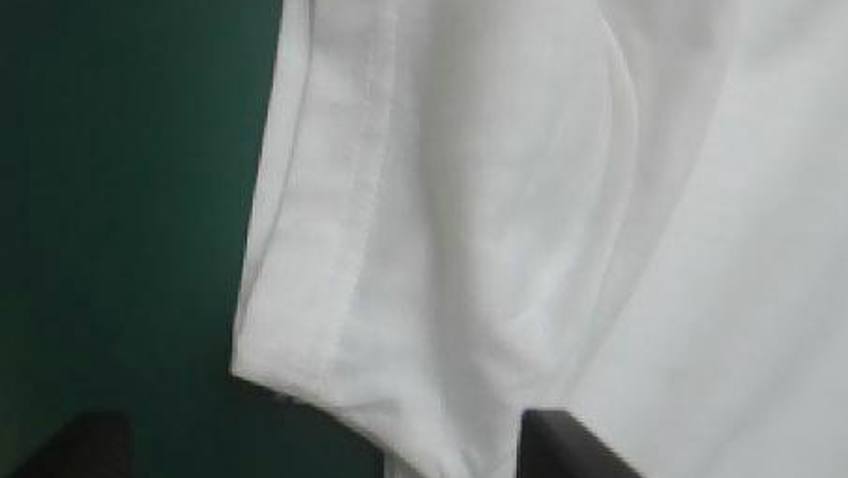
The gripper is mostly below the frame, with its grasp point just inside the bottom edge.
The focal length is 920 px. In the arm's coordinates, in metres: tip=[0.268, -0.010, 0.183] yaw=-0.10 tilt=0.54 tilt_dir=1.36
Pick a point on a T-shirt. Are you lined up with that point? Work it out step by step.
T-shirt: at (594, 164)
Where the gripper would land: (300, 437)
Error right in the picture ≈ 0.072 m
Error up in the picture ≈ 0.064 m
Picture right, in the arm's axes = (cos(yaw), sin(yaw)) = (cos(-0.10), sin(-0.10)) = (0.995, -0.100)
Picture up, in the arm's axes = (-sin(yaw), cos(yaw)) = (0.100, 0.995)
Move = error right · picture right + error up · picture up = 0.072 · (0.995, -0.100) + 0.064 · (0.100, 0.995) = (0.078, 0.056) m
Goal = tip + move = (0.268, -0.010) + (0.078, 0.056) = (0.346, 0.046) m
Distance to move = √(0.078² + 0.056²) = 0.096 m
Lined up (within 0.02 m)? 0.096 ≥ 0.02, so no
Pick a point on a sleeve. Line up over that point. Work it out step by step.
Sleeve: at (482, 145)
Where the gripper would land: (300, 437)
Error right in the picture ≈ 0.043 m
Error up in the picture ≈ 0.066 m
Picture right, in the arm's axes = (cos(yaw), sin(yaw)) = (cos(-0.10), sin(-0.10)) = (0.995, -0.100)
Picture up, in the arm's axes = (-sin(yaw), cos(yaw)) = (0.100, 0.995)
Move = error right · picture right + error up · picture up = 0.043 · (0.995, -0.100) + 0.066 · (0.100, 0.995) = (0.049, 0.061) m
Goal = tip + move = (0.268, -0.010) + (0.049, 0.061) = (0.317, 0.051) m
Distance to move = √(0.049² + 0.061²) = 0.078 m
Lined up already (within 0.02 m)? 0.078 ≥ 0.02, so no
